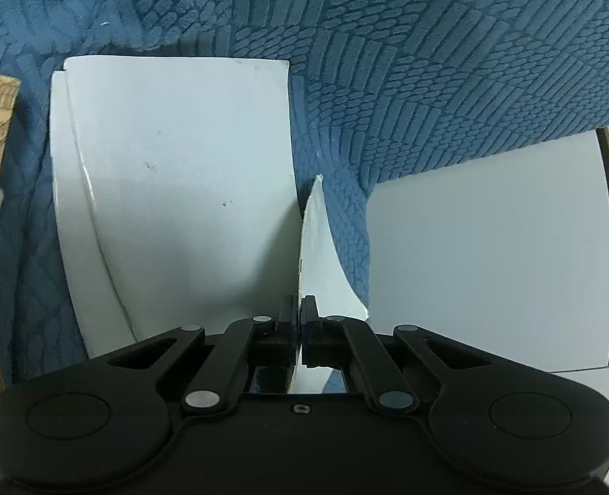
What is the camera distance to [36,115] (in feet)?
0.352

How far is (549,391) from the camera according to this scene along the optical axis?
54 millimetres

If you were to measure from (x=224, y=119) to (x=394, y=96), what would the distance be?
142mm

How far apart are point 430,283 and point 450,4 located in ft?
1.219

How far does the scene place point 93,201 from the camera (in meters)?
0.137

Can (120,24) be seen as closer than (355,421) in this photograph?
No

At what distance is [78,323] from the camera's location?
129 millimetres

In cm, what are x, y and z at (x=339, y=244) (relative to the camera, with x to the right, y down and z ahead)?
(3.7, -0.3, 34.8)

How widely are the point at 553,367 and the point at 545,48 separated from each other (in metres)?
0.397

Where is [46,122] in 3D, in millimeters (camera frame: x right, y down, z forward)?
(-122, -57, 113)

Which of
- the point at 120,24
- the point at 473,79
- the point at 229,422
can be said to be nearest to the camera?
the point at 229,422

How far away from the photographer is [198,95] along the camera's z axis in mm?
187

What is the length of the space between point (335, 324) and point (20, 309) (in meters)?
0.135

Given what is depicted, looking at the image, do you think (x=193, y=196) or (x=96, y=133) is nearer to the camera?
(x=96, y=133)

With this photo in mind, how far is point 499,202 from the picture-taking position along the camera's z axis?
39.7cm

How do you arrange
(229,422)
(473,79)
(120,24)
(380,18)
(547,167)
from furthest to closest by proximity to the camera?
(547,167) > (473,79) > (380,18) > (120,24) > (229,422)

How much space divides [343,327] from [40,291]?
0.132 meters

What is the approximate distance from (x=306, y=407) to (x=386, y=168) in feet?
1.106

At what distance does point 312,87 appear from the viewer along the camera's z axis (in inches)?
9.85

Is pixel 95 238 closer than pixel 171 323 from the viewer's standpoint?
Yes

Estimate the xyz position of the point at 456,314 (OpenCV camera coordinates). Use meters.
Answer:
(0.213, 0.096, 0.428)

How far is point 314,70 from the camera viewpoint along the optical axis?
0.230 meters

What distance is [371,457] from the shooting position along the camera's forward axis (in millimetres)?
48
